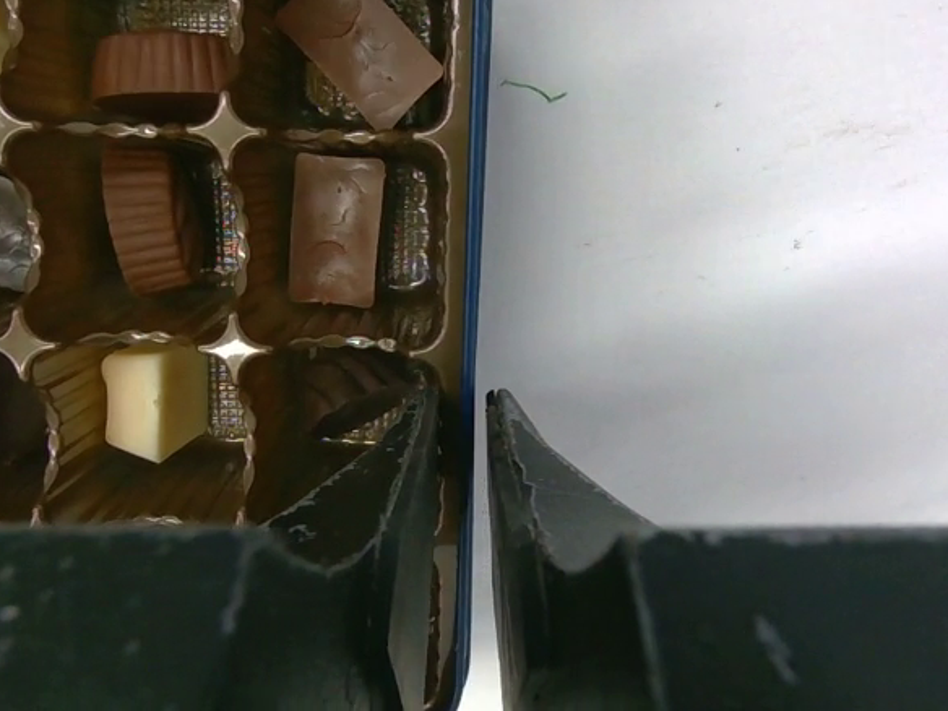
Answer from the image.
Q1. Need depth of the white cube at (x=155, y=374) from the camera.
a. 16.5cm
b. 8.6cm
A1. a

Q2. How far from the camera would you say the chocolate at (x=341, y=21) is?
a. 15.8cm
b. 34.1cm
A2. a

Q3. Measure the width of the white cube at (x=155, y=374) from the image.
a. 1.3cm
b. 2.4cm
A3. b

